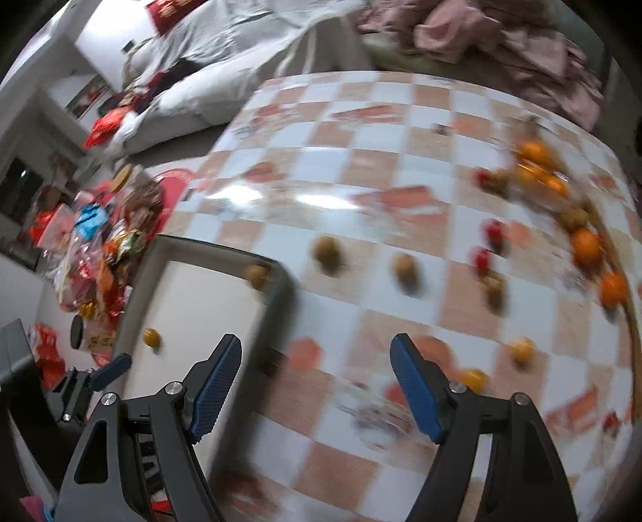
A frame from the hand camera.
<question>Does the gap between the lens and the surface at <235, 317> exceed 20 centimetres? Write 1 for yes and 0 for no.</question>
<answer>1</answer>
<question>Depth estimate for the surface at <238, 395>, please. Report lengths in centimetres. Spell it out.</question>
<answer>nineteen centimetres</answer>
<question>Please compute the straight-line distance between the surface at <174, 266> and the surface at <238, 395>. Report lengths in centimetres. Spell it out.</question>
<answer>twenty-one centimetres</answer>
